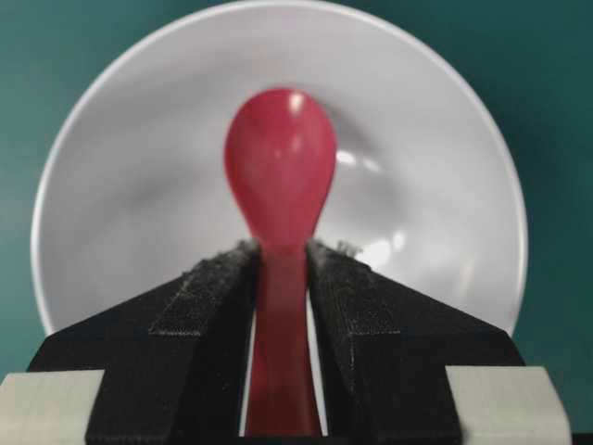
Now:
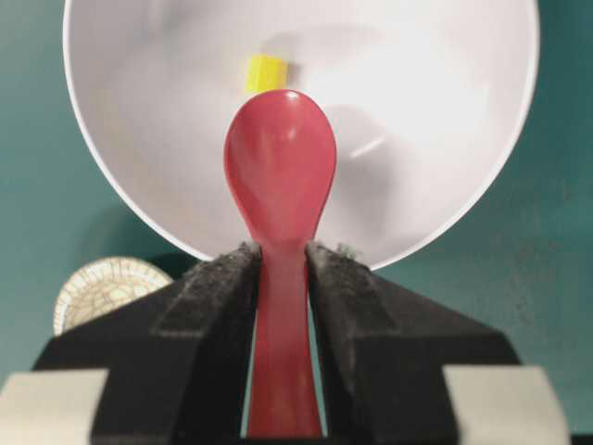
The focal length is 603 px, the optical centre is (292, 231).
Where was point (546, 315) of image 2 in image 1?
out of view
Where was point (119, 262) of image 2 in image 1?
out of view
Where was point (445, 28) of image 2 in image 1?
[444, 216]
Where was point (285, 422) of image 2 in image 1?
moved
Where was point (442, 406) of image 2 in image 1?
on the gripper
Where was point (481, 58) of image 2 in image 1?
[484, 243]
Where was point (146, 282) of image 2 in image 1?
out of view
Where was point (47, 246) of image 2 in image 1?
out of view
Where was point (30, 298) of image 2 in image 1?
out of view
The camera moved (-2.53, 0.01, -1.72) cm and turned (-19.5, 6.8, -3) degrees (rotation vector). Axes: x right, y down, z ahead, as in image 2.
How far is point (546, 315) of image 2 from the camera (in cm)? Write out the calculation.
Same point in image 1: out of view, so can't triangulate
Depth: about 26.2 cm
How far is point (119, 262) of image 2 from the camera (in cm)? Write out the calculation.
Same point in image 1: out of view, so can't triangulate
Depth: about 21.8 cm
